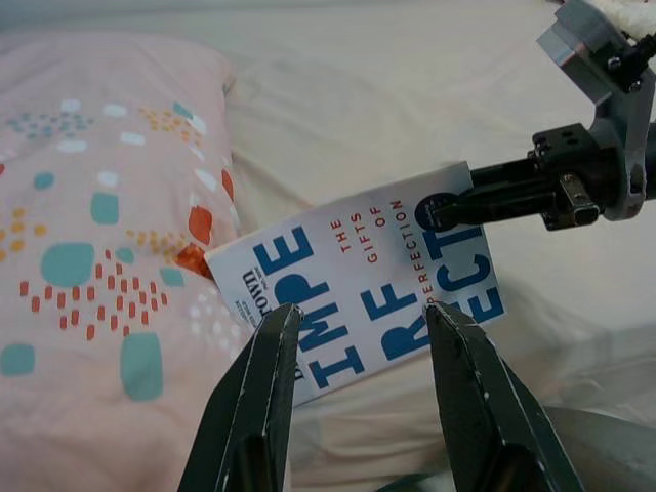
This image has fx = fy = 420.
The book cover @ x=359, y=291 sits 0.32 metres from the camera.
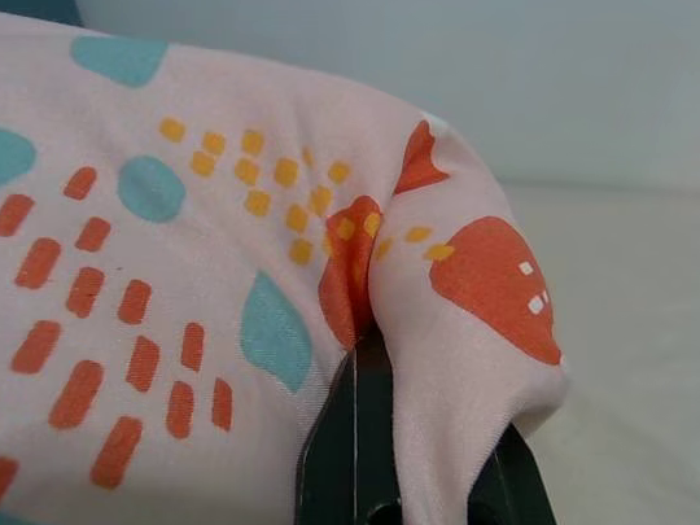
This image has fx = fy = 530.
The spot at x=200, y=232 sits 0.08 metres from the camera.
